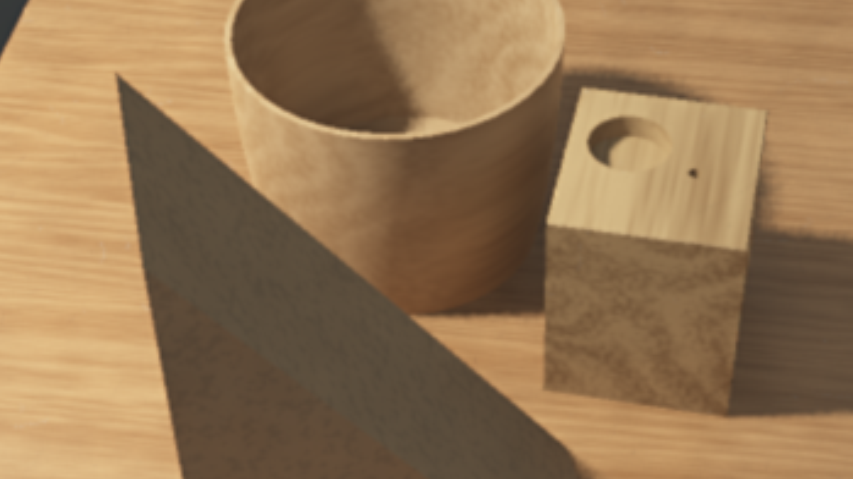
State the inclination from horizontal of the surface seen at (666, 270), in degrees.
Roughly 90 degrees
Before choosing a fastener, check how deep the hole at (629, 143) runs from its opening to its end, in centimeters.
Roughly 0.9 cm
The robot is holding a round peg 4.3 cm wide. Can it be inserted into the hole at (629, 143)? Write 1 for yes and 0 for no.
0
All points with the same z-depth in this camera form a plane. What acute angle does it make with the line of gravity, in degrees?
Roughly 44 degrees
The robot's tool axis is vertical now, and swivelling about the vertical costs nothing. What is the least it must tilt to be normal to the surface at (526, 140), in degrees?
Roughly 87 degrees
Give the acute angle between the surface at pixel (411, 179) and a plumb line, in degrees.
Roughly 2 degrees
